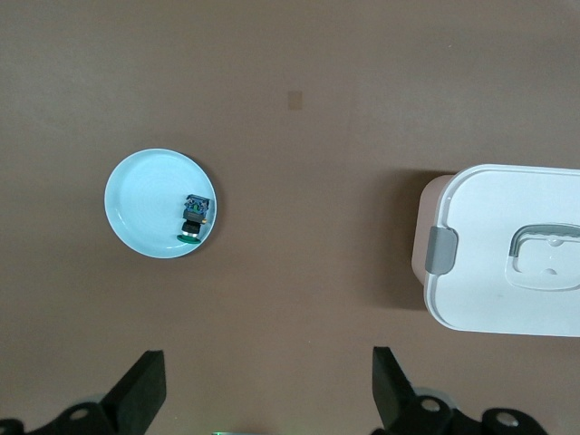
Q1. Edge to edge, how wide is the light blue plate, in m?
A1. 0.185 m

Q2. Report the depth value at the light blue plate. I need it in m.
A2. 0.596 m

